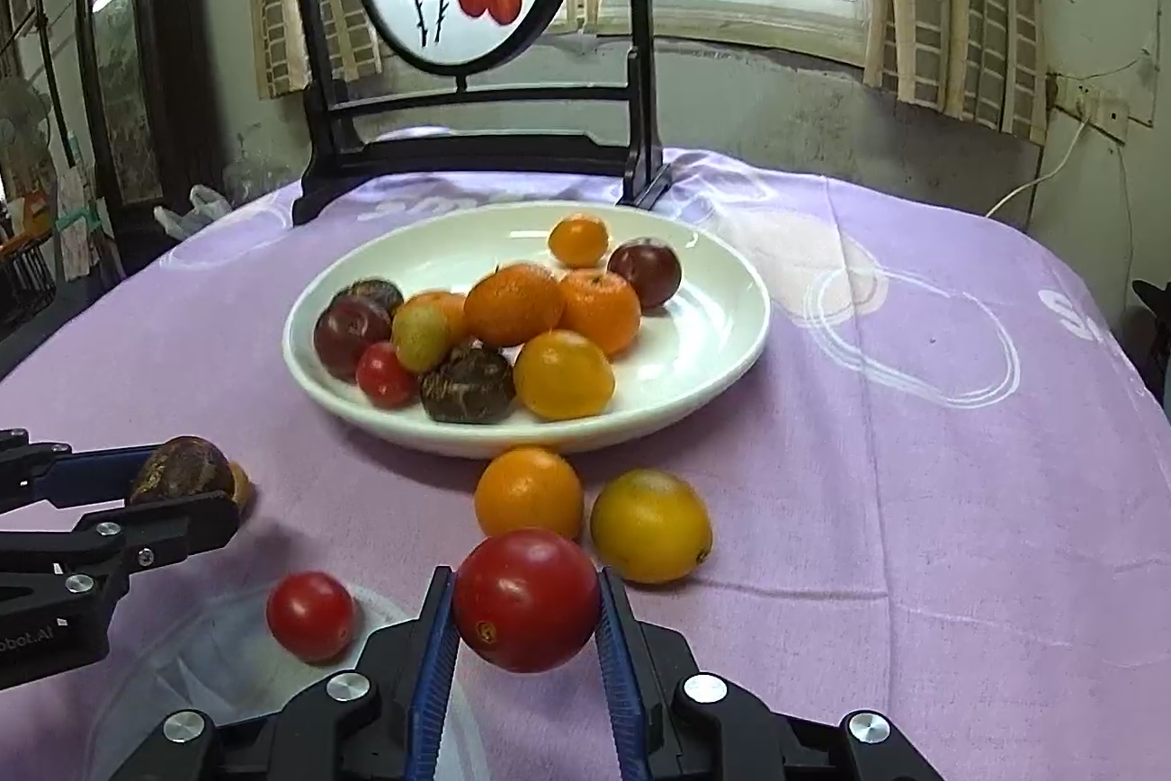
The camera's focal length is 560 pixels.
Suppose a cable pulls the orange fruit @ <527, 486> and the red tomato @ <527, 587> toward the lens at the same speed. Does the red tomato @ <527, 587> arrive first?
(1) no (2) yes
=> 2
If a function returns true when its first argument is nearer the camera, does `check(the yellow-green fruit @ <648, 519>, the red tomato @ <527, 587>)` return true?
(1) no (2) yes
=> 1
